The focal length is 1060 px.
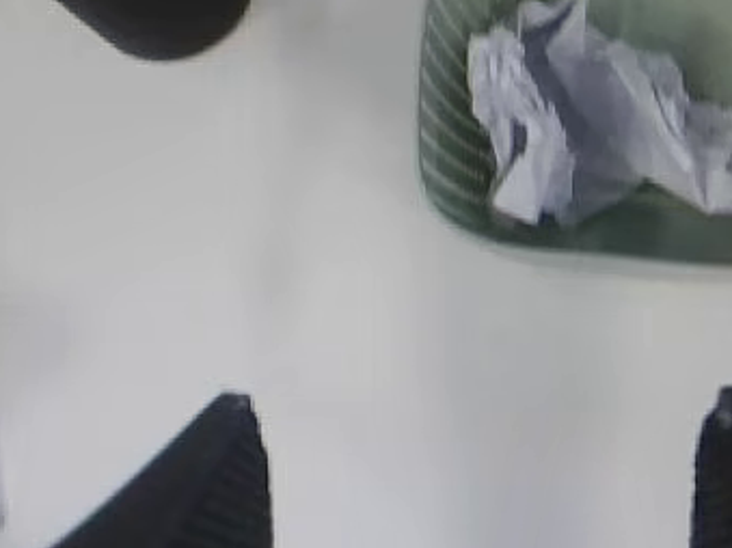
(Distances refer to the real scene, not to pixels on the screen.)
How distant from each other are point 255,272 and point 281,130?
0.07 m

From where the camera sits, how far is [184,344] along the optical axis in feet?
1.55

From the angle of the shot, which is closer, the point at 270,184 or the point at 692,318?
the point at 692,318

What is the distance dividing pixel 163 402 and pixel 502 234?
0.18 metres

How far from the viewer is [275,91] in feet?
1.58

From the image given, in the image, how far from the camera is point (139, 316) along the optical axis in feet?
1.57

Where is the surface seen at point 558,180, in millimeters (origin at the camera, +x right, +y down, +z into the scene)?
(66, -32, 359)

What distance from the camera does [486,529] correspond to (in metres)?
0.42

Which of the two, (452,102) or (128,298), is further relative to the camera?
(128,298)

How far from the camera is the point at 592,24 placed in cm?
44.5

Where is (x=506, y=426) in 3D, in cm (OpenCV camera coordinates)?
(5.7, 6.1, 43.0)

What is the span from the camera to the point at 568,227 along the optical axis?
0.41m

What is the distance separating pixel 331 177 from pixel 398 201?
1.29 inches

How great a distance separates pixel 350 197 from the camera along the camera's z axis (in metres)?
0.47

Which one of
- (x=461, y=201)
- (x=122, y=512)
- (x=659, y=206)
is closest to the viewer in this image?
(x=122, y=512)

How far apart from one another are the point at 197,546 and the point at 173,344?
1.254 feet

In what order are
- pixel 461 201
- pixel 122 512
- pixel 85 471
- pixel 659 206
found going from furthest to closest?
pixel 85 471 → pixel 659 206 → pixel 461 201 → pixel 122 512

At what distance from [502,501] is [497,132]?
153 millimetres

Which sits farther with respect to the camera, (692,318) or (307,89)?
(307,89)

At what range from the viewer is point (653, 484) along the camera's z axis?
0.41 m

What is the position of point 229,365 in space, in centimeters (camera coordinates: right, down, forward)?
(-5.7, 3.8, 46.5)

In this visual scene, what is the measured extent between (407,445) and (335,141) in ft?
0.45

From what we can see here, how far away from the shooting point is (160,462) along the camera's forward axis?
10.3 centimetres
